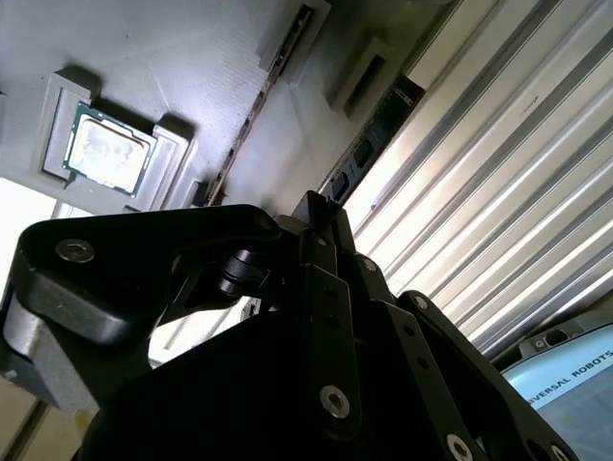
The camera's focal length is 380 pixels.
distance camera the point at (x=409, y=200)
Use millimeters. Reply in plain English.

About 232 millimeters.

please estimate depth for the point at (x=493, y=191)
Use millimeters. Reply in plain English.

About 231 millimeters from the camera.

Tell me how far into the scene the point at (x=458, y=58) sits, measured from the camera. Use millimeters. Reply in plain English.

189 millimeters, roughly.

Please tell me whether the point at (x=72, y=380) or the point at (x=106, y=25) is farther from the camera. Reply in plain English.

The point at (x=106, y=25), it's more distant.

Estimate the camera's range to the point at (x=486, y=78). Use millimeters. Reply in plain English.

Around 195 millimeters.

